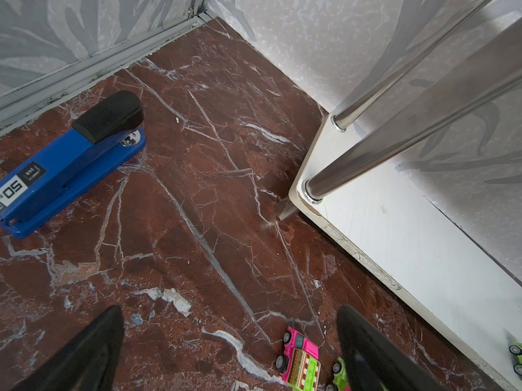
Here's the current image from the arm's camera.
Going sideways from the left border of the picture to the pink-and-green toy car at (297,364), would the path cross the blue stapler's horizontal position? yes
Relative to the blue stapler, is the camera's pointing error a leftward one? no
